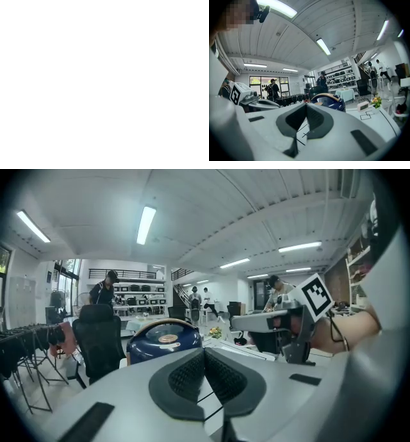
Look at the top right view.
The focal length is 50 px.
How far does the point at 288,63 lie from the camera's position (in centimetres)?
275.7

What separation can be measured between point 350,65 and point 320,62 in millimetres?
2086

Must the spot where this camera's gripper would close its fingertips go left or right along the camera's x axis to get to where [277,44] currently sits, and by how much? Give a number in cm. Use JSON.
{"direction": "left", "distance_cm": 110.7}

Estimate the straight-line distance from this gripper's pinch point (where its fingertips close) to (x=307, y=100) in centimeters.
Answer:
242.1

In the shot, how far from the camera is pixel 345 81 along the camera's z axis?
236.4 cm

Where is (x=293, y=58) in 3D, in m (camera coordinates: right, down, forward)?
(-0.721, -1.239, 2.484)

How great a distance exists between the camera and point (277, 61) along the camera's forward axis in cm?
223.1

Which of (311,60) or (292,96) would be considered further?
(311,60)

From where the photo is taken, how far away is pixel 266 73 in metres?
3.081

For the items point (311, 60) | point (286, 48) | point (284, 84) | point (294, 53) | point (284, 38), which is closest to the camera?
point (284, 38)

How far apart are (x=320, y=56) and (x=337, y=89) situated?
2.333 m

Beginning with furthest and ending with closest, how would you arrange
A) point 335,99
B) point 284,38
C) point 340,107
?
1. point 284,38
2. point 335,99
3. point 340,107

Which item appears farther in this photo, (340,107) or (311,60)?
(311,60)

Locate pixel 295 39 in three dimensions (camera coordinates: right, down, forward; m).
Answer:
(-0.418, -1.479, 1.378)

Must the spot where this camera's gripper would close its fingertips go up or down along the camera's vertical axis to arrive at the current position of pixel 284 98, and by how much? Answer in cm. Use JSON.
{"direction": "down", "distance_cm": 56.5}

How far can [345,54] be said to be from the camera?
2502 mm

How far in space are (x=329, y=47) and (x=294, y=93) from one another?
4.406 metres

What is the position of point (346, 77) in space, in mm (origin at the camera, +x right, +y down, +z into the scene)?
(2415, -170, 2347)

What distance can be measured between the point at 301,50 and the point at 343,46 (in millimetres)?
2310

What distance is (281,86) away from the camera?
4104 millimetres

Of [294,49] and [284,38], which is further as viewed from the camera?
[294,49]

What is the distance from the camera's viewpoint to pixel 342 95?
164.2cm

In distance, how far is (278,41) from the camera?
1.254 metres

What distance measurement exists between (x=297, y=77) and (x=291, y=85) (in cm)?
109.2

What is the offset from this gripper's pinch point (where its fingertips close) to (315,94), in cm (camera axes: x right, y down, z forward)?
(24.1, 30.6, 111.3)

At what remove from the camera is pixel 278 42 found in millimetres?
1320

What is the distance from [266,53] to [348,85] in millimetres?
7795
